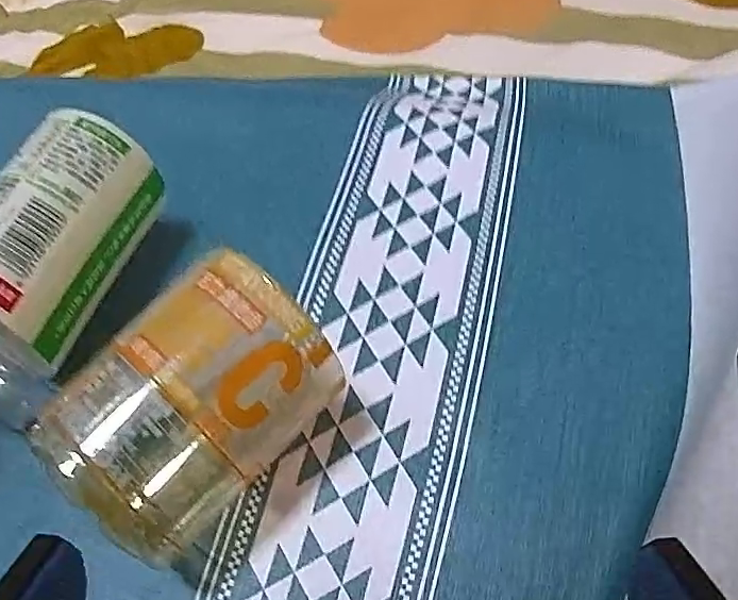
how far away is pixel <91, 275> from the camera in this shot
21.3 cm.
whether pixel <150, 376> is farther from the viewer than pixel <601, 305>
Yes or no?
No.
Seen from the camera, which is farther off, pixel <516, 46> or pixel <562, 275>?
Pixel <516, 46>.
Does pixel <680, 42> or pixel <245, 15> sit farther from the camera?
Pixel <245, 15>.
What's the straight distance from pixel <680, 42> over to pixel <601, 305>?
49.3 cm.
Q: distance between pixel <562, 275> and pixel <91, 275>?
16.9 cm.
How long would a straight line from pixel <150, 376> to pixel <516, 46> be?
54.6 cm.
